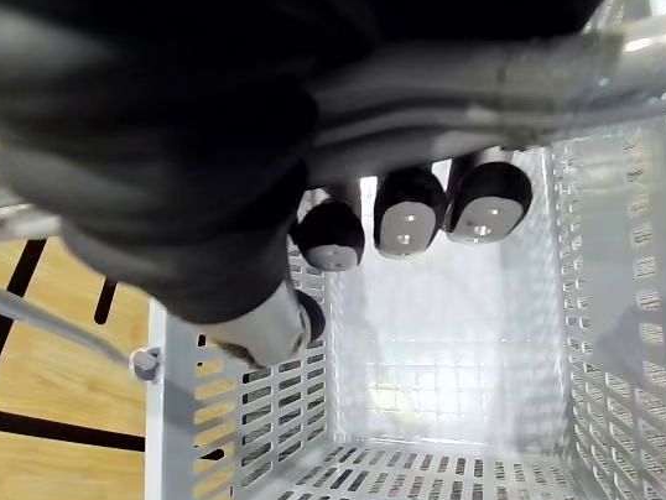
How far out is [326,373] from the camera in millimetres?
365

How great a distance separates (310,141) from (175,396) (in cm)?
21.3

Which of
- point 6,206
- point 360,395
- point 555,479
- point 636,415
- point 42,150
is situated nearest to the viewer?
point 42,150

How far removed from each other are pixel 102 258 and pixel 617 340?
243 mm

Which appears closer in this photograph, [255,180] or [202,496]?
[255,180]

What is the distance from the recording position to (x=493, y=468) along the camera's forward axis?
28.7 cm

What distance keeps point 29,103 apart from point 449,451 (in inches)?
14.27

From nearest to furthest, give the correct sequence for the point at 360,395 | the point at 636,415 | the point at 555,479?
the point at 636,415 < the point at 555,479 < the point at 360,395

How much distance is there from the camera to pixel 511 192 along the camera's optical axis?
92mm

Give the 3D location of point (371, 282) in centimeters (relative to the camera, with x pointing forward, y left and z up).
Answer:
(36.8, -3.9, -3.3)

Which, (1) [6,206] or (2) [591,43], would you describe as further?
(1) [6,206]

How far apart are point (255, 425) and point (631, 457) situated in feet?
0.77

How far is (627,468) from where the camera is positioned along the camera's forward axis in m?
0.19

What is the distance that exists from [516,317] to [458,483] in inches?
5.64

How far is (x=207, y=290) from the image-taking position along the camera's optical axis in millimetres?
69

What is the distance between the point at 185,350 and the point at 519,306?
27.1cm

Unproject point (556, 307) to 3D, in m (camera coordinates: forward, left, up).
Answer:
(0.311, -0.188, -0.049)

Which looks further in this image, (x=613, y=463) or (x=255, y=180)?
(x=613, y=463)

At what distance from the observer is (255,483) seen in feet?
0.88

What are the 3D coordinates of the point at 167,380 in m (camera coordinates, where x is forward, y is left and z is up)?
(0.220, 0.098, -0.078)

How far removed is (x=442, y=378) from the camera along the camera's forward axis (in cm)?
34.1

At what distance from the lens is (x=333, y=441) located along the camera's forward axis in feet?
1.15

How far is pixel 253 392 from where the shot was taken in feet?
0.92
